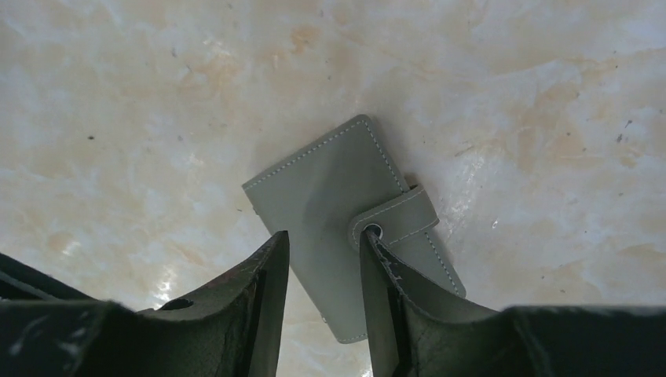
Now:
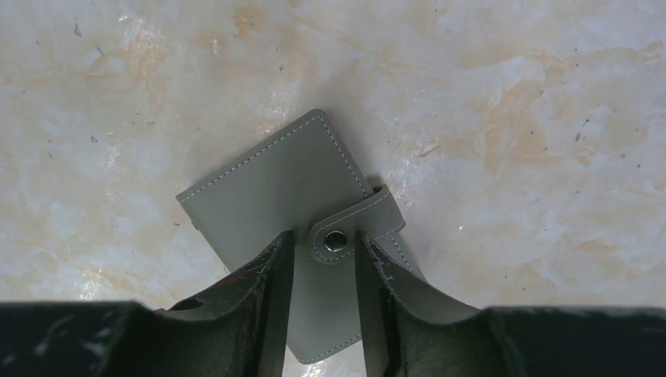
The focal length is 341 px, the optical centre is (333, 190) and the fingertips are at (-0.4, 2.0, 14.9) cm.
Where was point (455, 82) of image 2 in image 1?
[488, 87]
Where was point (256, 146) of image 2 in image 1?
[308, 145]
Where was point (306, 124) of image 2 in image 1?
[352, 127]
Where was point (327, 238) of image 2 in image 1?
[365, 229]
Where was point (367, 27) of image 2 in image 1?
[405, 40]
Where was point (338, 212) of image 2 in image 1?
[375, 206]
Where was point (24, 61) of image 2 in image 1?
[136, 78]
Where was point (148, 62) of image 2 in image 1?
[224, 75]
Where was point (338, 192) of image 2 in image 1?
[377, 187]
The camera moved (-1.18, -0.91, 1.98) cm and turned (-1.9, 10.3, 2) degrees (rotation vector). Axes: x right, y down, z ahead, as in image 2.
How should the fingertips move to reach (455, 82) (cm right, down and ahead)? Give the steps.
Same point in image 1: (488, 87)
Lens distortion: small
Corrected for the turn = (488, 87) rotated by (1.9, -10.3, -2) degrees = (417, 77)
Shift in x = 417 - 455 = -38 px
Pixels from centre = 417 - 333 = 84 px
Depth = (focal length · move right - pixels from centre · move ahead) / shift = (341 · (-1.18) - 84 · 1.98) / (-38) = (-402.38 - 166.32) / (-38) = -568.7 / (-38) = 15.0 cm
Right of the camera = (x - centre x) · depth / focal length = (455 - 333) · 15.0 / 341 = 5.4 cm
Down from the camera = (y - centre y) · depth / focal length = (82 - 190) · 15.0 / 341 = -4.8 cm
From the fingertips = (right, down, depth) - fingertips = (5.4, -4.8, 15.0) - (-0.4, 2.0, 14.9) = (5.8, -6.8, 0.1) cm
Would closing now pinch that exact spot? no
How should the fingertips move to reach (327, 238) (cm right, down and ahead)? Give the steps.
Same point in image 1: (365, 229)
Lens distortion: small
Corrected for the turn = (365, 229) rotated by (1.9, -10.3, -2) degrees = (305, 217)
Shift in x = 305 - 327 = -22 px
Pixels from centre = 305 - 333 = -28 px
Depth = (focal length · move right - pixels from centre · move ahead) / shift = (341 · (-1.18) - (-28) · 1.98) / (-22) = (-402.38 - (-55.44)) / (-22) = -346.94 / (-22) = 15.8 cm
Right of the camera = (x - centre x) · depth / focal length = (327 - 333) · 15.8 / 341 = -0.3 cm
Down from the camera = (y - centre y) · depth / focal length = (238 - 190) · 15.8 / 341 = 2.2 cm
From the fingertips = (right, down, depth) - fingertips = (-0.3, 2.2, 15.8) - (-0.4, 2.0, 14.9) = (0.1, 0.2, 0.9) cm
Would closing now pinch that exact spot? yes
